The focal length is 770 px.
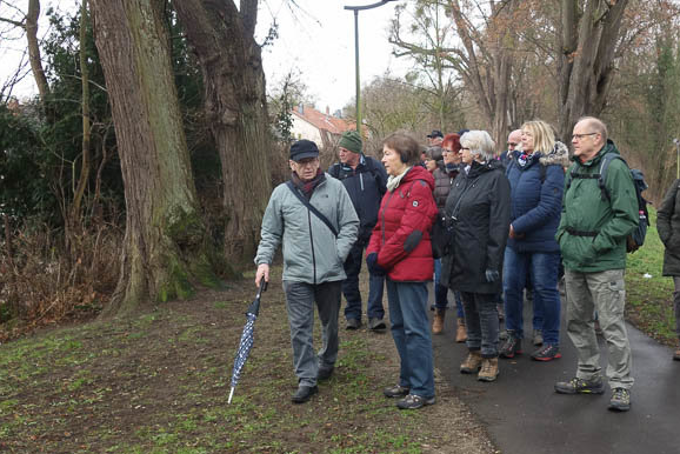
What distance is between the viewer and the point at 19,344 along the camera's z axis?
8613 mm

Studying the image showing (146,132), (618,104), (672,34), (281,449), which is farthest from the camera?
(618,104)

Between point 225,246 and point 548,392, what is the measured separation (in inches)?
330

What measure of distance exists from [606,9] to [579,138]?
34.6ft

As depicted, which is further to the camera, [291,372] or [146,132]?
[146,132]

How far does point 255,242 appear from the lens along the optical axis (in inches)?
531

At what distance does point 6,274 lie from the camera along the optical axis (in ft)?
34.2

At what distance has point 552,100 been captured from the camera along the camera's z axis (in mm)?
34911

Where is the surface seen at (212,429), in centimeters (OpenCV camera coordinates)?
(-84, 134, 521)

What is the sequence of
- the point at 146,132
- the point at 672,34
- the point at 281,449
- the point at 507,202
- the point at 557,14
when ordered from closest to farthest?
1. the point at 281,449
2. the point at 507,202
3. the point at 146,132
4. the point at 557,14
5. the point at 672,34

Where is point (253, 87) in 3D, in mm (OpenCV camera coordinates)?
(-1499, -2446, 13492)

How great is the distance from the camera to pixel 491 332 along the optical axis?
6076 millimetres

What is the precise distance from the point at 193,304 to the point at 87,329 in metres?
1.30

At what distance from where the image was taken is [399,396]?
5688mm

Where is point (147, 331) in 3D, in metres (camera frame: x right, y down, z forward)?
(-2.04, 1.10, 8.37)

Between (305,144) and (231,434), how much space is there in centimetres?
218

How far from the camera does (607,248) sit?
5.17 meters

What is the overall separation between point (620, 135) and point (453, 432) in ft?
108

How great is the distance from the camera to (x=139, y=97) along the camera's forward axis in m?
9.55

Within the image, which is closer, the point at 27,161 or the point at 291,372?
the point at 291,372

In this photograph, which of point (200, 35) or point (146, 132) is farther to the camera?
point (200, 35)

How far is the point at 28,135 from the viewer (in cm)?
1479

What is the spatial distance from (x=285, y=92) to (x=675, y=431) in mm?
17922
